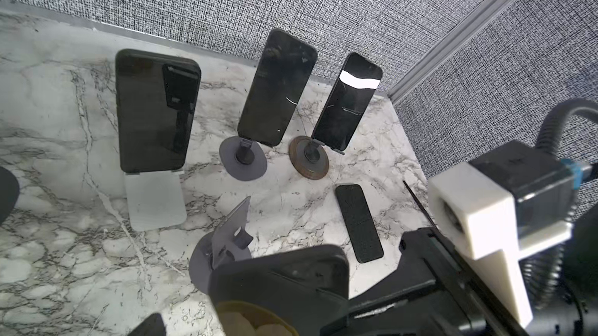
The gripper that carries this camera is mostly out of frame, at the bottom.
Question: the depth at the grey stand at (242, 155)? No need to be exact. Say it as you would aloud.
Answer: Forty-four centimetres

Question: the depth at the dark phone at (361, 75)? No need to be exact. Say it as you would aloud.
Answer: Forty-three centimetres

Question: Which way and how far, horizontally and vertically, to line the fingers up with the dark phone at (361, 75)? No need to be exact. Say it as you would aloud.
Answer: Right by twelve centimetres, up by four centimetres

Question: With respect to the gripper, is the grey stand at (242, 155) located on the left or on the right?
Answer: Left

